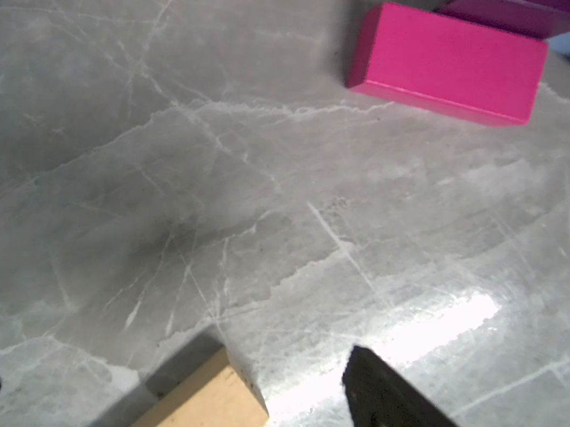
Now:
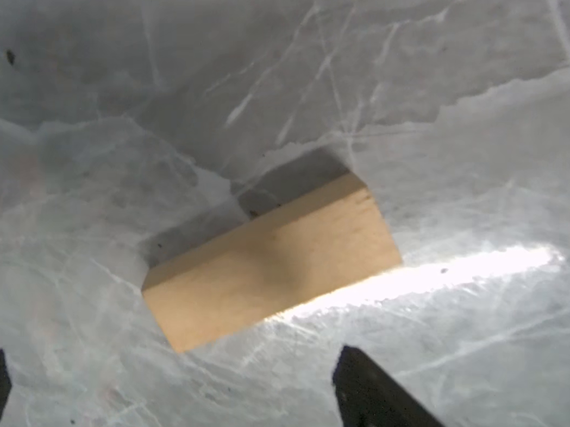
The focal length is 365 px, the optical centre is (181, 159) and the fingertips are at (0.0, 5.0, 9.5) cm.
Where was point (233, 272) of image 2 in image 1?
out of view
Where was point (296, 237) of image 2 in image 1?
[189, 416]
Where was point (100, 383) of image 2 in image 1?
out of view
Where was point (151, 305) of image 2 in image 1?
out of view
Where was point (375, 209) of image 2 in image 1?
[239, 380]
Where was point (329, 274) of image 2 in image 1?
out of view
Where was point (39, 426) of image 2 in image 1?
out of view
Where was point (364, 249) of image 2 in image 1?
[240, 413]
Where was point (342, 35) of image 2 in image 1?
[193, 250]
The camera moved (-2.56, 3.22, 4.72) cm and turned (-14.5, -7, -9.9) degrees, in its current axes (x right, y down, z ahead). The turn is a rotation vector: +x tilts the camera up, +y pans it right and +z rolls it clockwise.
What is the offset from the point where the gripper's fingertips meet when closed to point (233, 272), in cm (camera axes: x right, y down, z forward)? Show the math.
Same point in image 1: out of view, so can't triangulate
Depth by eye ≈ 11.3 cm
Right of the camera ≈ 1.6 cm
Down from the camera ≈ 3.3 cm
From the fingertips = (right, down, depth) - fingertips = (1.6, 3.3, 11.3) - (0.0, 5.0, 9.5) = (1.6, -1.7, 1.8) cm
If I closed now, would that point be between the fingertips? no
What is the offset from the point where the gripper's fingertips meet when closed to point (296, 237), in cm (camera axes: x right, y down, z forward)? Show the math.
Same point in image 1: (189, 416)
Lens distortion: small
With the camera's turn undone = (189, 416) rotated by (14.5, 7, 9.9) degrees = (198, 299)
Parallax in x = 198 - 296 = -98 px
Pixels from centre = 198 - 181 = 17 px
Depth = (focal length × move right - pixels from centre × move ahead) / parallax = (365 × (-2.56) - 17 × 4.72) / (-98) = (-934.4 - 80.24) / (-98) = -1014.64 / (-98) = 10.4 cm
Right of the camera = (x - centre x) × depth / focal length = (296 - 181) × 10.4 / 365 = 3.3 cm
Down from the camera = (y - centre y) × depth / focal length = (237 - 159) × 10.4 / 365 = 2.2 cm
From the fingertips = (right, down, depth) - fingertips = (3.3, 2.2, 10.4) - (0.0, 5.0, 9.5) = (3.3, -2.8, 0.9) cm
If I closed now, would that point be between the fingertips? no
